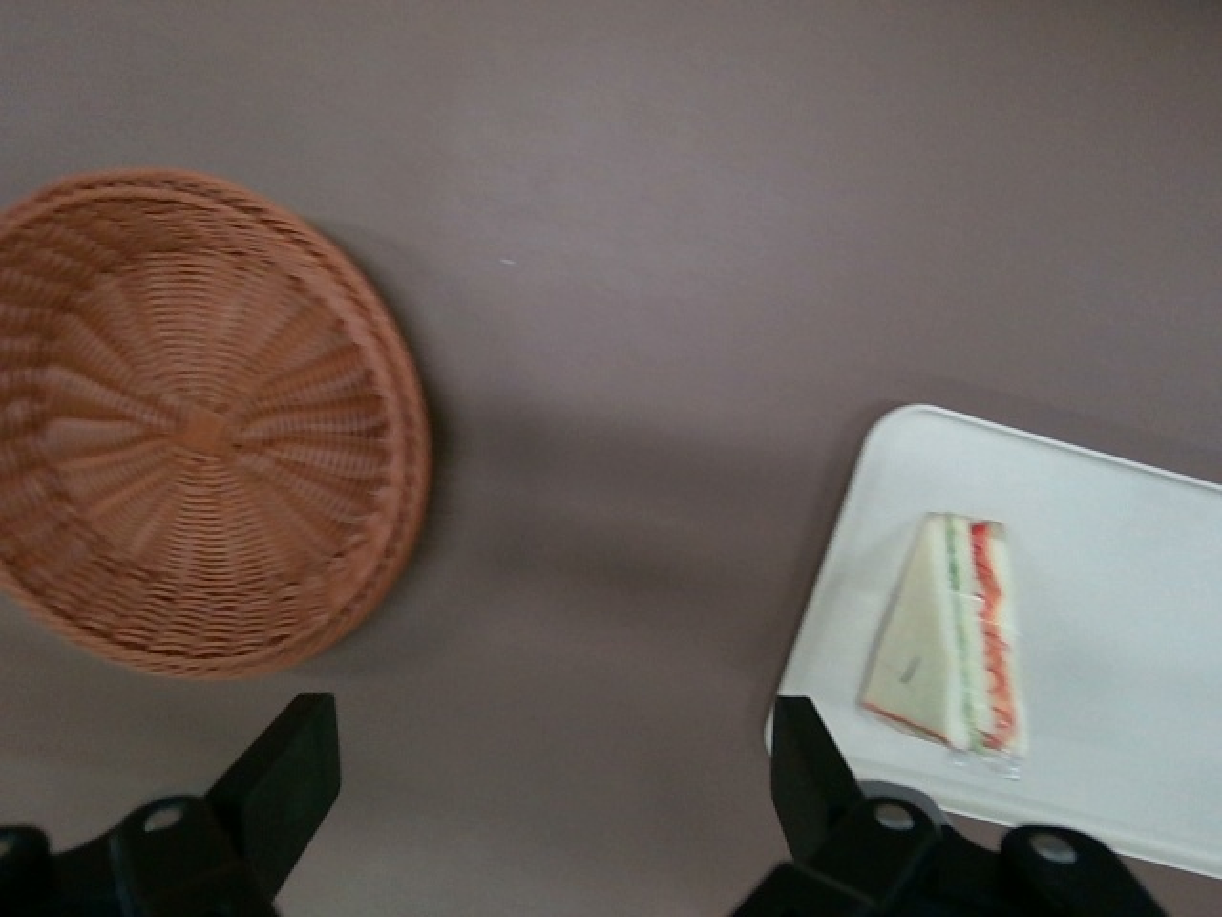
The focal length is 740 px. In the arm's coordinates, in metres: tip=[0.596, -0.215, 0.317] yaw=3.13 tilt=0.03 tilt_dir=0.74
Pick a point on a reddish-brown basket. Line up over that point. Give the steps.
Reddish-brown basket: pixel (214, 428)
Spot straight below the gripper: (604, 459)
Offset right in the picture ≈ -0.242 m
Offset up in the picture ≈ 0.024 m
Picture right, in the arm's axes = (cos(yaw), sin(yaw)) = (cos(3.13), sin(3.13)) = (-1.000, 0.012)
Picture up, in the arm's axes = (-sin(yaw), cos(yaw)) = (-0.012, -1.000)
Move = offset right × picture right + offset up × picture up = -0.242 × (-1.000, 0.012) + 0.024 × (-0.012, -1.000) = (0.242, -0.027) m
New position = tip + move = (0.596, -0.215) + (0.242, -0.027) = (0.838, -0.242) m
Length of the move = √(0.242² + (-0.027)²) = 0.244 m
Lined up to begin with (within 0.02 m)? 0.244 ≥ 0.02, so no
